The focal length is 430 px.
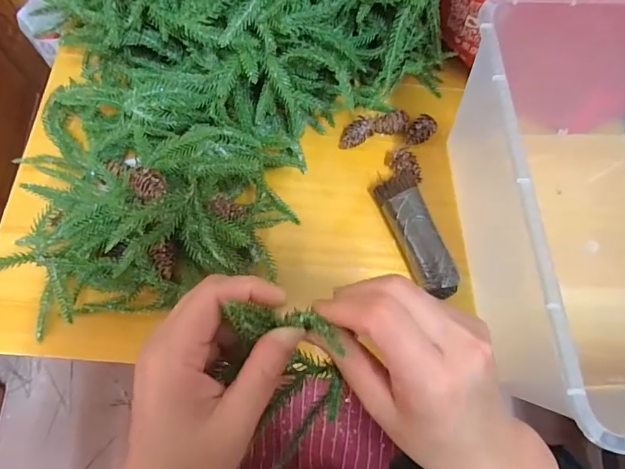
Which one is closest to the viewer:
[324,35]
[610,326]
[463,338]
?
[463,338]

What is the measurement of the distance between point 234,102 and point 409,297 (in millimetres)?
237

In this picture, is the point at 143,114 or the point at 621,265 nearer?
the point at 143,114

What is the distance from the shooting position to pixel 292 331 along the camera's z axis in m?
0.202

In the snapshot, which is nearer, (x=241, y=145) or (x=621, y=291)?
(x=241, y=145)

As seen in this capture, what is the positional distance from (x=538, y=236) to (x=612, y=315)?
217 millimetres

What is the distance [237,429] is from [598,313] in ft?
1.184

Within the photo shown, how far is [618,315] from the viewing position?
1.288 ft

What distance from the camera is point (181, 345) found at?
184mm

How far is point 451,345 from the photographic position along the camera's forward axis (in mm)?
183

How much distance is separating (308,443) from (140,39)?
386 millimetres

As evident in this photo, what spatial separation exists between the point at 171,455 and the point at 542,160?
425 mm

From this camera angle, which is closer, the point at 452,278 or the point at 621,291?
the point at 452,278

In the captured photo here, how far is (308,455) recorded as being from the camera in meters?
0.396

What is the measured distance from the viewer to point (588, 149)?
43.3cm

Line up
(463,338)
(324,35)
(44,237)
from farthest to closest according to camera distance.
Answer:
(324,35) > (44,237) > (463,338)

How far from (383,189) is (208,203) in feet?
0.512

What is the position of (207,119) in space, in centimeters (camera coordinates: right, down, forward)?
(-9.0, -9.8, 36.1)

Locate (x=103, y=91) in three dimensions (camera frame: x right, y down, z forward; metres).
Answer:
(-0.182, -0.124, 0.367)

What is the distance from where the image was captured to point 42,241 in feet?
1.046

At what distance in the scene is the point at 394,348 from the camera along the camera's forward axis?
0.572ft

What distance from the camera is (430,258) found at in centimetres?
35.8

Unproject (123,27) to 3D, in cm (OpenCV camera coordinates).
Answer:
(-15.3, -16.7, 34.1)
